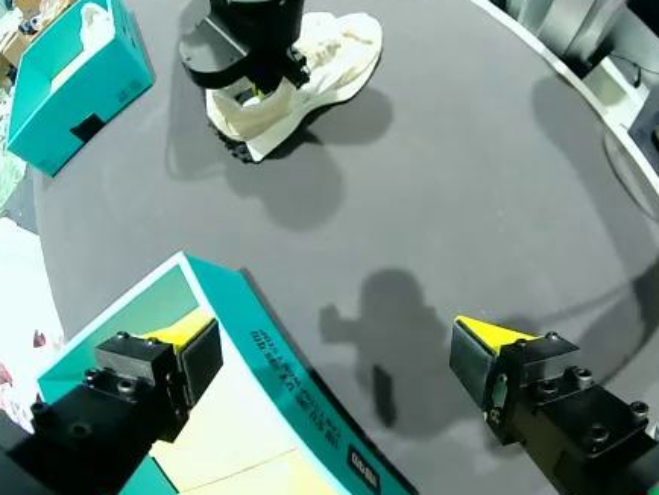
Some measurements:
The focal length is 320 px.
How long would a straight line from the spot at (520, 312) to the spot at (237, 441) be?
Options: 0.177 m | 0.385 m | 0.840 m | 0.081 m
Answer: 0.385 m
Along the viewing direction, how far away is the spot at (331, 207)?
Options: 0.191 m | 0.092 m | 0.394 m
Answer: 0.394 m
Tell me the distance from the camera to the spot at (520, 312).
Options: 0.342 m | 0.596 m
Answer: 0.342 m
Distance of the spot at (293, 349) from the lens?
Options: 3.378 m | 0.765 m | 0.364 m | 1.608 m
Answer: 0.364 m
Is the spot at (211, 293) less than 0.46 m out from the lens?
Options: No | Yes
Answer: Yes
How far are the spot at (289, 330) and the spot at (331, 207) from each other?
Options: 0.158 m | 0.076 m | 0.228 m | 0.109 m
Answer: 0.158 m
Can you measure the spot at (140, 328) to the spot at (211, 293)?
Options: 0.069 m | 0.134 m | 0.035 m | 0.262 m
Answer: 0.134 m
